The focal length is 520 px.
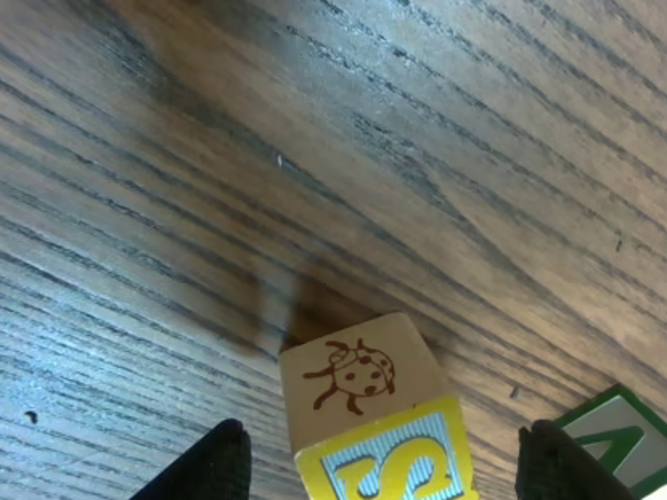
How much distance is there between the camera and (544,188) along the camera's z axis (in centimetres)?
11.3

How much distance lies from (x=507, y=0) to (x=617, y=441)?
10.3 centimetres

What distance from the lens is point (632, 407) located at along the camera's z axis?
0.412 feet

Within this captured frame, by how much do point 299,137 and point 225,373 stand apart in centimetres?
5.3

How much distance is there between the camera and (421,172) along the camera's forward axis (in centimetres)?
10.6

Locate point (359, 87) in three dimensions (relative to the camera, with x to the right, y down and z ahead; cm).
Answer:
(0.5, -3.0, 9.9)

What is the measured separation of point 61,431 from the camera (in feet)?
0.371

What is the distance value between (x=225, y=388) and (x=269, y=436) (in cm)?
1.7

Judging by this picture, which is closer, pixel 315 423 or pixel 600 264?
pixel 315 423

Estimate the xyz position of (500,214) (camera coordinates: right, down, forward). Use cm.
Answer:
(3.7, -0.8, 11.3)

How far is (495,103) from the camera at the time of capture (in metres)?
0.104

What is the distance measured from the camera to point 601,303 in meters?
0.127

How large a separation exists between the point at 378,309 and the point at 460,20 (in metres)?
0.061

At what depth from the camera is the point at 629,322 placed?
0.430 feet

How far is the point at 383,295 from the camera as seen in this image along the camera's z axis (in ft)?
0.378

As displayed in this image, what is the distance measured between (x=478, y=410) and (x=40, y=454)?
10.1 centimetres

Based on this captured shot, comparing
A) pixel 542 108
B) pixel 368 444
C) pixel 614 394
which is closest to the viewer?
pixel 368 444

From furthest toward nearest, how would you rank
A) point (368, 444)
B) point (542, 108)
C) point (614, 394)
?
point (614, 394)
point (542, 108)
point (368, 444)

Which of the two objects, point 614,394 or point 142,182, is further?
point 614,394

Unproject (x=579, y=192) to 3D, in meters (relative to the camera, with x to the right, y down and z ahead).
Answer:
(0.056, -0.013, 0.114)

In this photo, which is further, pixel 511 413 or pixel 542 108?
pixel 511 413

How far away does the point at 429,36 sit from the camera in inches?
3.83
